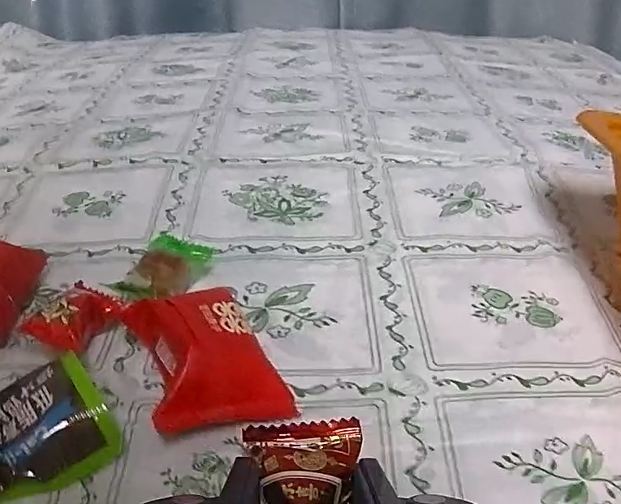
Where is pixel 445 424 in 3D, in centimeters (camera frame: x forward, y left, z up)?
(18.6, -4.3, -5.5)

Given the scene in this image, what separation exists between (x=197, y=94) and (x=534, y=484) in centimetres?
38.7

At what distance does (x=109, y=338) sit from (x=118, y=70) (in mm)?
393

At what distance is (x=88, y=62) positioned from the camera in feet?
1.889

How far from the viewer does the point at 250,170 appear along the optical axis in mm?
341

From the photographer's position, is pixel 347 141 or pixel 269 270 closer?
pixel 269 270

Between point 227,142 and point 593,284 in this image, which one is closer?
point 593,284

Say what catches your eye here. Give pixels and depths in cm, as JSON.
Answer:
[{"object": "small red sweet", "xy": [64, 325], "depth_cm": 20.6}, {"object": "dark red candy", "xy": [303, 501], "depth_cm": 12.3}, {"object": "green-wrapped sweet", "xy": [165, 269], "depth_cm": 24.2}, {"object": "table", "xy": [500, 221], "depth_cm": 29.5}]

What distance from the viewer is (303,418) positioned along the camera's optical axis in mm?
190

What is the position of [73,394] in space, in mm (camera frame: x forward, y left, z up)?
(171, 72, -42)

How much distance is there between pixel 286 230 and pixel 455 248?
0.260ft

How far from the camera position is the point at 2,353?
0.215 m

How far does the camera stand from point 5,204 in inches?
12.50

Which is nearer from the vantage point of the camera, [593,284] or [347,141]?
[593,284]

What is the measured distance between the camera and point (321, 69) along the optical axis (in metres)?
0.517

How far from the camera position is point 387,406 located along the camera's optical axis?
0.635 ft

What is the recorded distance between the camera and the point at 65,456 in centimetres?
16.3

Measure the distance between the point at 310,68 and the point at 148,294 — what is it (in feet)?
1.123
